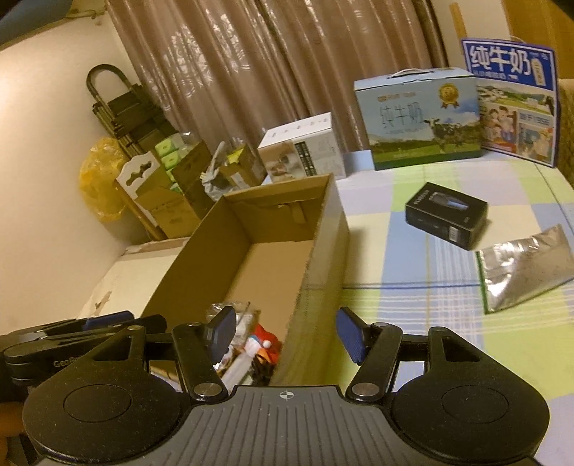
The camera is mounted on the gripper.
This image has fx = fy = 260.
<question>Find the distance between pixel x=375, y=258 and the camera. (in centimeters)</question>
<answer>about 41.8cm</answer>
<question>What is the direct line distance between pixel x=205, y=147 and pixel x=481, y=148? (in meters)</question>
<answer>about 1.301m</answer>
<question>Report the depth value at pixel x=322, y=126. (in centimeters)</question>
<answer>about 56.0cm</answer>
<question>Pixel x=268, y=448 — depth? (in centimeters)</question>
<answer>about 4.0cm</answer>
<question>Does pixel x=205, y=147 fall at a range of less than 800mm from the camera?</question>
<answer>no</answer>
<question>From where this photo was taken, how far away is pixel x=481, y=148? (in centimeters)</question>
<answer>about 50.9cm</answer>
